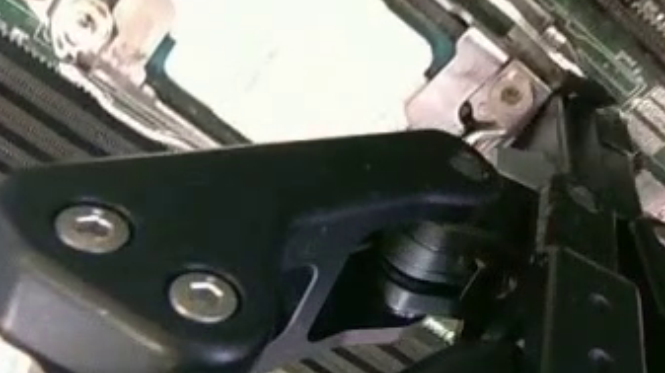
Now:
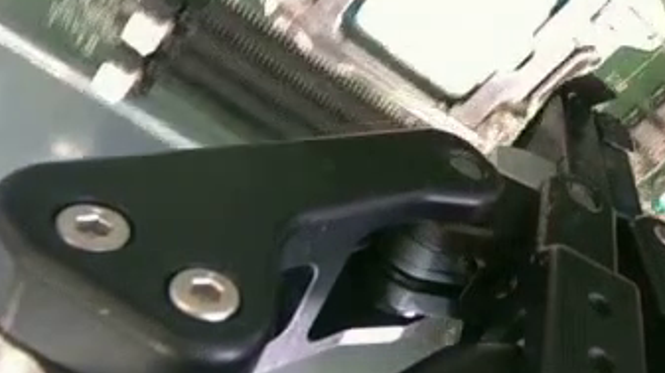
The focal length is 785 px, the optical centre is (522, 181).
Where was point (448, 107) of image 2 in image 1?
hidden
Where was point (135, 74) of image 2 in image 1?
out of view
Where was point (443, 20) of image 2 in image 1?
[279, 79]
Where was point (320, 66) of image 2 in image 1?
[130, 132]
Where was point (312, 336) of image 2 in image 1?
on the gripper
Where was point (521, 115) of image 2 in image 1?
hidden
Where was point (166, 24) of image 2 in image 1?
out of view
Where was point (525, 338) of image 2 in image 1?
on the gripper
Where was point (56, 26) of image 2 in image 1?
out of view
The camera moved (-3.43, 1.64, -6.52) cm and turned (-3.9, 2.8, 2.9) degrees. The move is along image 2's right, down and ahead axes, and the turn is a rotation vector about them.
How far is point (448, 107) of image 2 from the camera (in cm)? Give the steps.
Match in image 1: hidden, so can't triangulate
Depth ≈ 23.4 cm
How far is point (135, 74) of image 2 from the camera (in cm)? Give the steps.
Match in image 1: out of view, so can't triangulate
Depth ≈ 21.8 cm
